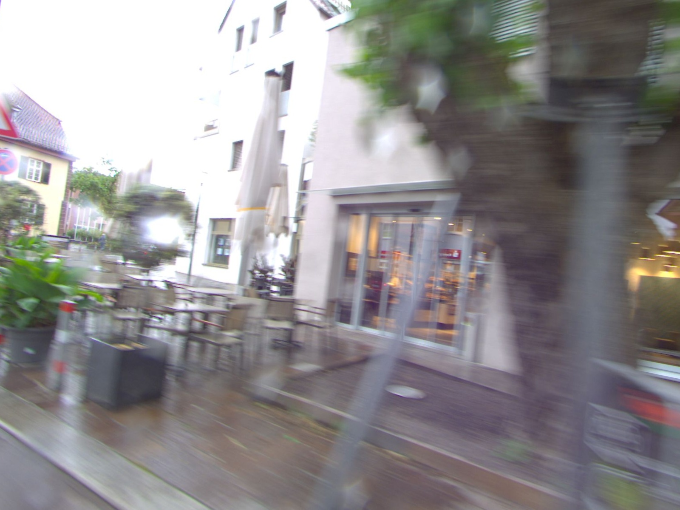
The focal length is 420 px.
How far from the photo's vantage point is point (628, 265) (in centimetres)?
240

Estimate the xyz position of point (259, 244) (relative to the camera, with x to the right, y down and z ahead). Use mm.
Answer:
(-1146, -139, 6096)

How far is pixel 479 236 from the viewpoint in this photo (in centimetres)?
250

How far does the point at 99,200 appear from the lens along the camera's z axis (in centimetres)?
4295

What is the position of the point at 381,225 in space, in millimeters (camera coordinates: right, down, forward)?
(1209, -813, 12056)

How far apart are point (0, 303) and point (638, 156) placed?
5663mm

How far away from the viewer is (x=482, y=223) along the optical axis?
2419 millimetres

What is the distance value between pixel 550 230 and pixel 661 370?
15.2ft

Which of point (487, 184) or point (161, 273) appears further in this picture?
point (161, 273)

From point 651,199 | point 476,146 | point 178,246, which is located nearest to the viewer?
point 476,146

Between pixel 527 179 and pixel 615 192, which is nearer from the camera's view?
pixel 615 192

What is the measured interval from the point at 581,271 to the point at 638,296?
92 centimetres

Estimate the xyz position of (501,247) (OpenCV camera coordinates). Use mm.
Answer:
(970, -44, 2468)

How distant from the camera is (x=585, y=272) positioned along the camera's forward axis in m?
2.08

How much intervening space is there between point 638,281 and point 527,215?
1.22 m

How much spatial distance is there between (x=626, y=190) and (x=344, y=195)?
7.51 m

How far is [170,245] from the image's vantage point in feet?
12.8

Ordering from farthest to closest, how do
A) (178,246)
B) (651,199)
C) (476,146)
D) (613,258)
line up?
1. (178,246)
2. (651,199)
3. (476,146)
4. (613,258)

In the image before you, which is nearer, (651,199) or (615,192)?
(615,192)

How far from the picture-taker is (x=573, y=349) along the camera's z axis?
265 cm

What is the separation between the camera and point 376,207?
9462mm

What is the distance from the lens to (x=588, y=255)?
7.82 feet

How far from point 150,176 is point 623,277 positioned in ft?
30.3
